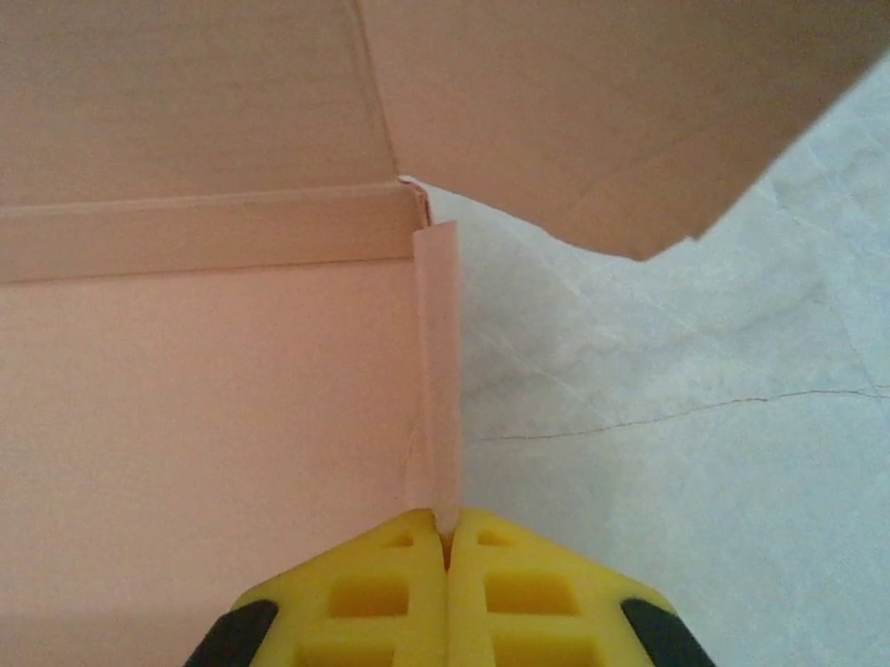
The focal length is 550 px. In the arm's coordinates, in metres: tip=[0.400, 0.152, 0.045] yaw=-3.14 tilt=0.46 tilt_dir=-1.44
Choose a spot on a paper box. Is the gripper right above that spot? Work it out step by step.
Paper box: pixel (230, 291)
Where the gripper would land: (455, 490)
Offset right in the image ≈ -0.050 m
Offset up in the image ≈ 0.045 m
Image right, in the arm's axes = (cos(yaw), sin(yaw)) = (cos(-3.14), sin(-3.14)) = (-1.000, -0.002)
Image up, in the arm's axes = (-sin(yaw), cos(yaw)) = (0.002, -1.000)
Move = offset right × image right + offset up × image up = -0.050 × (-1.000, -0.002) + 0.045 × (0.002, -1.000) = (0.050, -0.045) m
New position = tip + move = (0.400, 0.152) + (0.050, -0.045) = (0.450, 0.107) m
Length of the move = √(0.050² + (-0.045)²) = 0.067 m
Lined up (within 0.02 m)? 0.067 ≥ 0.02, so no
